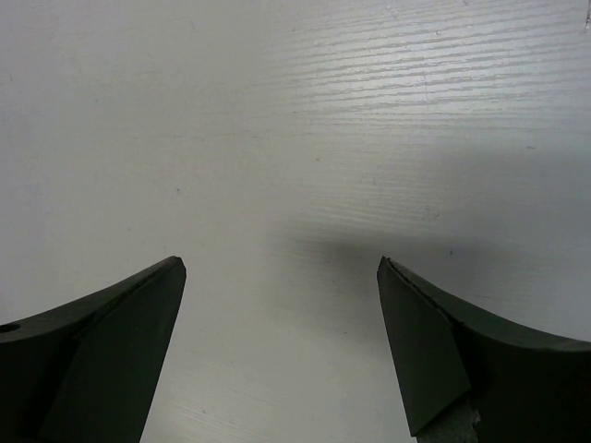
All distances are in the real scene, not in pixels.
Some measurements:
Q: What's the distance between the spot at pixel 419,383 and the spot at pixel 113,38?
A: 0.304 metres
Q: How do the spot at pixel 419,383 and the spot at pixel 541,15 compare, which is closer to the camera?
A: the spot at pixel 419,383
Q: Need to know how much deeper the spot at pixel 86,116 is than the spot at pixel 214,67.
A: 0.060 metres
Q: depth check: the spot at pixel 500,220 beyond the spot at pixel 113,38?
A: no
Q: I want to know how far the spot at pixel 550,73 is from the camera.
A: 0.169 metres
